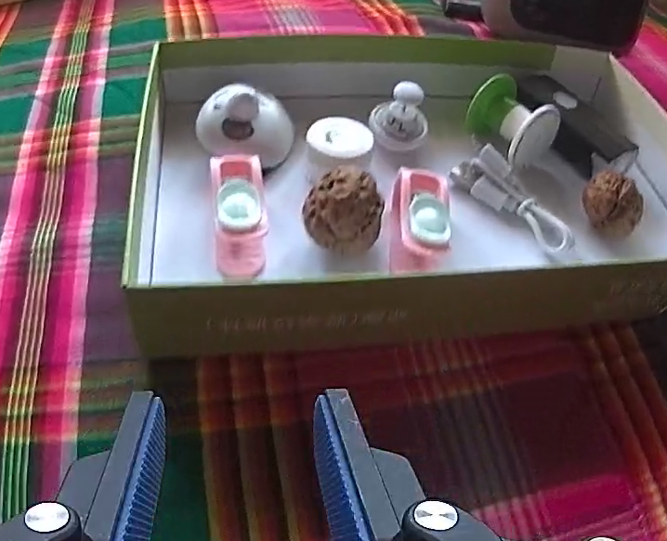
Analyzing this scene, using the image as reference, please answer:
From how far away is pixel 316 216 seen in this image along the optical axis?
7.37 inches

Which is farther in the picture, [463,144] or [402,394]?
[463,144]

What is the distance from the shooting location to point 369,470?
0.302 feet

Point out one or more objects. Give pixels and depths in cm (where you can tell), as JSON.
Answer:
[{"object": "shallow green box", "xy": [405, 320], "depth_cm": 16.8}, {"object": "white dome", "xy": [241, 119], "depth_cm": 21.7}, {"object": "small white jar", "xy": [339, 147], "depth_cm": 21.4}, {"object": "white cable", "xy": [511, 197]}]

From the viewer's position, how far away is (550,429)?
167 millimetres

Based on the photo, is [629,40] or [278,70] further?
[629,40]

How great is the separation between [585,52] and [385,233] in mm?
165

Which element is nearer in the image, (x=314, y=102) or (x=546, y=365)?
(x=546, y=365)

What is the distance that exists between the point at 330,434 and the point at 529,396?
0.314 ft

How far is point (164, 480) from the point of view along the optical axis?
144 mm

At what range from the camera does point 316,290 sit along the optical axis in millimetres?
151

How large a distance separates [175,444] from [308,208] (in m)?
0.088

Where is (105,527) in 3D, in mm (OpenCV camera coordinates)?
(-32, 38, 72)

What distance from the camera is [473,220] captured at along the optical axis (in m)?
0.221

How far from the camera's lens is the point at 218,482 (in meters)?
0.146

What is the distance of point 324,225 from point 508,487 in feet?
0.328

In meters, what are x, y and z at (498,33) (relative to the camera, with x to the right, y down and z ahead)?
(0.110, -0.149, 0.335)

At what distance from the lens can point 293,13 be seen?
1.106 feet
